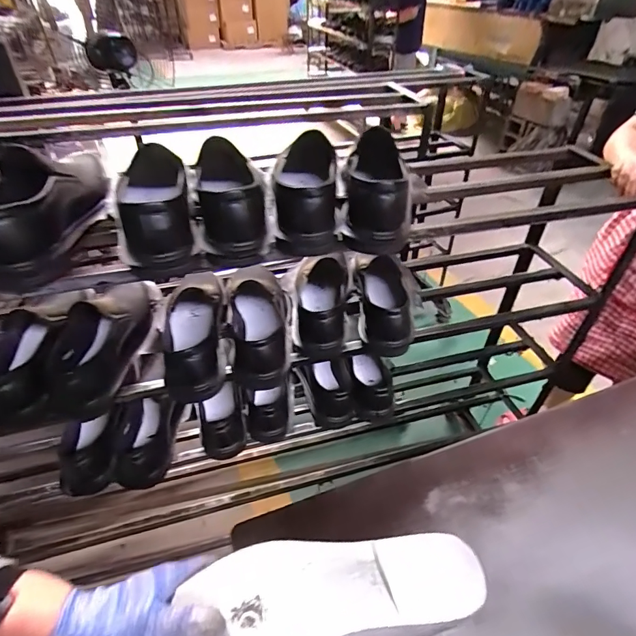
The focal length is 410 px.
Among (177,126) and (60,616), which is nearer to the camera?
(60,616)

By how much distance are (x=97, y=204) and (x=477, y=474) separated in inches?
26.96

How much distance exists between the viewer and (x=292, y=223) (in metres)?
0.522

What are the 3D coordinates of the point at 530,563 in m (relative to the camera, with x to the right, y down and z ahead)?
(0.267, 0.309, 0.514)

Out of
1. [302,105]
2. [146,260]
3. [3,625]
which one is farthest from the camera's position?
[302,105]

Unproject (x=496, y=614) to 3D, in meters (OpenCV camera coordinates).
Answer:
(0.207, 0.343, 0.472)

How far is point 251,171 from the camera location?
584 millimetres

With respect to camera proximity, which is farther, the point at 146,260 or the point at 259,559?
the point at 146,260

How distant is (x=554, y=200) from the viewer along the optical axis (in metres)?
0.850

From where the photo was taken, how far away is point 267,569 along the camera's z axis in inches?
13.74

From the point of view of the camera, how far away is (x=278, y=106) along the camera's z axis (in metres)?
1.013

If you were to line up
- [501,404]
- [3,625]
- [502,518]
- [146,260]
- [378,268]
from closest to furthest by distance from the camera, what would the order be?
[3,625], [146,260], [502,518], [378,268], [501,404]

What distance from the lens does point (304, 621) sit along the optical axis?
0.325 metres

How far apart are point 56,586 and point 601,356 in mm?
1199

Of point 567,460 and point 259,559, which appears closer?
point 259,559

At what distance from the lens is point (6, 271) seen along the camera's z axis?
0.453 metres

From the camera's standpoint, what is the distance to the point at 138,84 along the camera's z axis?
1619mm

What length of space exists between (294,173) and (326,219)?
0.181 meters

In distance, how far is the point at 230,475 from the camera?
1.413 m

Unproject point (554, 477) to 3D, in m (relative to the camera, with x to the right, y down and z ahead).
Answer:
(0.353, 0.238, 0.608)

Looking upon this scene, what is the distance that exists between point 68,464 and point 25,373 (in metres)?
0.237

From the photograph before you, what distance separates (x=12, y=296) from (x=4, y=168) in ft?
0.564

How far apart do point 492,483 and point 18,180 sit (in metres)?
0.772
